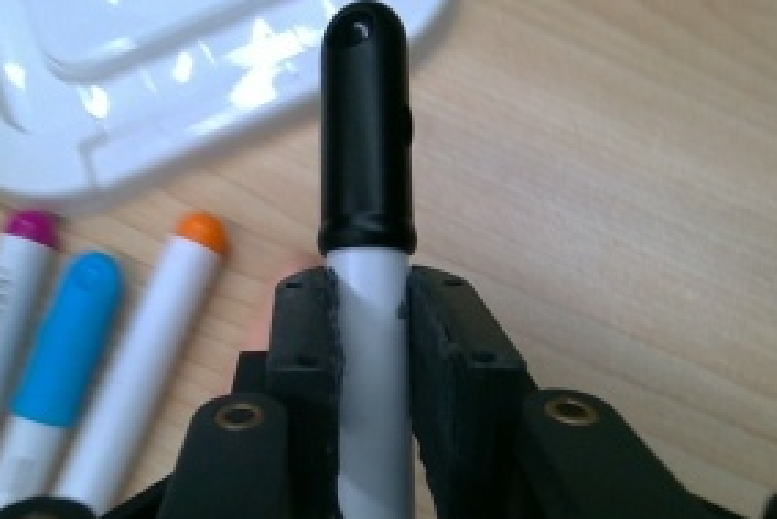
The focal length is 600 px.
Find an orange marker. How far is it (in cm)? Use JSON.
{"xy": [111, 435], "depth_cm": 15.2}
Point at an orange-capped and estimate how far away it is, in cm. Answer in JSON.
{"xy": [199, 226], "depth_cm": 16.4}
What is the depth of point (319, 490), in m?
0.08
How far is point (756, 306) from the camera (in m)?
0.15
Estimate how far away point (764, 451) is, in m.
0.14
